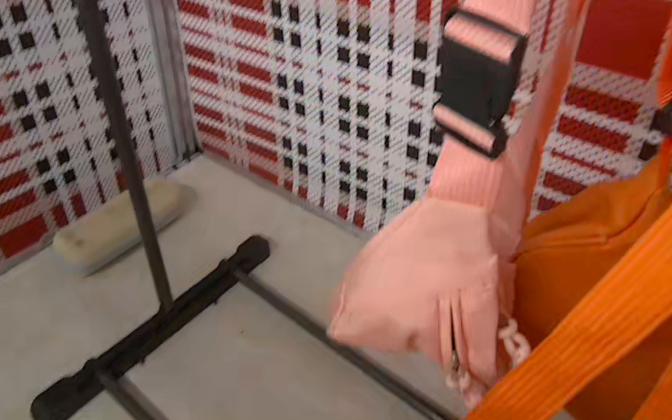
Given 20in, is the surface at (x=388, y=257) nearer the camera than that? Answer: Yes.
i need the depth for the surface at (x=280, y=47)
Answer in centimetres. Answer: 72.1cm.
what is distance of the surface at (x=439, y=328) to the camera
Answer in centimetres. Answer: 32.1cm.
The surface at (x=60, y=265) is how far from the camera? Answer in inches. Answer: 27.9in.
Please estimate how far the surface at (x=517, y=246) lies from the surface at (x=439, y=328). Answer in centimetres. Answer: 6.6cm.
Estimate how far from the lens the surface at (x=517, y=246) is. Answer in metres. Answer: 0.316m.
